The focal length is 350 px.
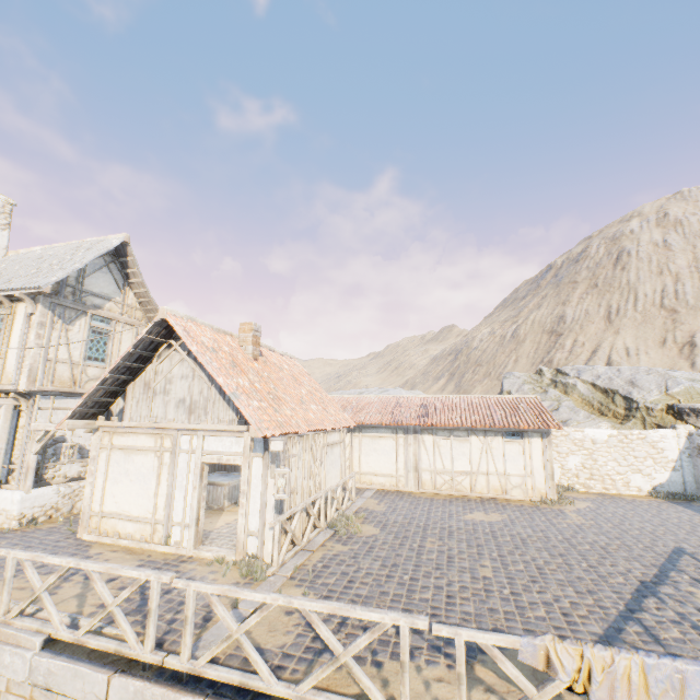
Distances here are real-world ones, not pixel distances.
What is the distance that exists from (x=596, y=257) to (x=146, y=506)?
7912 centimetres

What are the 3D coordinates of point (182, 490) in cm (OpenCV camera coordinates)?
(-429, 360, 895)

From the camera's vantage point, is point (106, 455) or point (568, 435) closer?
point (106, 455)

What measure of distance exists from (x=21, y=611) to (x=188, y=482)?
3647 mm

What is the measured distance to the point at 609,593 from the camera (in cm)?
707

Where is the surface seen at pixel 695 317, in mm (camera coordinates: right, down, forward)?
(40146, -3754, 40719)

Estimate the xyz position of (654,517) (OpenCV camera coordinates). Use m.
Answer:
(10.91, 6.01, 12.54)

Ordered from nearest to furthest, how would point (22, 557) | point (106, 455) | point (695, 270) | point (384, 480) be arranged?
point (22, 557), point (106, 455), point (384, 480), point (695, 270)

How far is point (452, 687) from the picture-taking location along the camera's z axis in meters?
4.54

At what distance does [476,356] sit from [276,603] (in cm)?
6516

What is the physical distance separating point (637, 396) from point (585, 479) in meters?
6.56

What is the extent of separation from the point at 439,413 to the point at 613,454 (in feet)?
28.4

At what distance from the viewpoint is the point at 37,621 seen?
5434 millimetres

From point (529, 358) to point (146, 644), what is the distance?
56.2m

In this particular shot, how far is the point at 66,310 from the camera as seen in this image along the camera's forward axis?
1188 centimetres

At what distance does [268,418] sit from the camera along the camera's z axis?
845 centimetres

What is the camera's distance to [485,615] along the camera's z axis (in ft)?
20.4

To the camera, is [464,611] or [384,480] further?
[384,480]

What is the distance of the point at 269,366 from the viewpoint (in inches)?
472

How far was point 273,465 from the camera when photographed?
792 centimetres

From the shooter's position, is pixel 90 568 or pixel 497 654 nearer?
pixel 497 654

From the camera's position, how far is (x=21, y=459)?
10781mm

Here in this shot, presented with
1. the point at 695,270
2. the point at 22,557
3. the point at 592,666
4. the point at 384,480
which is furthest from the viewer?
the point at 695,270
